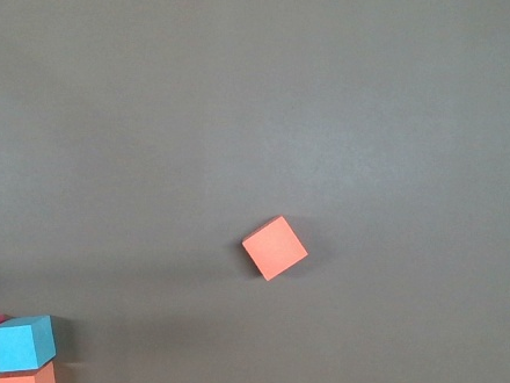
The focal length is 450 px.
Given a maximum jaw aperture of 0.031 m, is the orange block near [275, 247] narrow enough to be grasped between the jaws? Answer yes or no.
No
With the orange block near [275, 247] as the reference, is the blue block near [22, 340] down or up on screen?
down
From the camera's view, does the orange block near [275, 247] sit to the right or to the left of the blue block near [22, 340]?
right
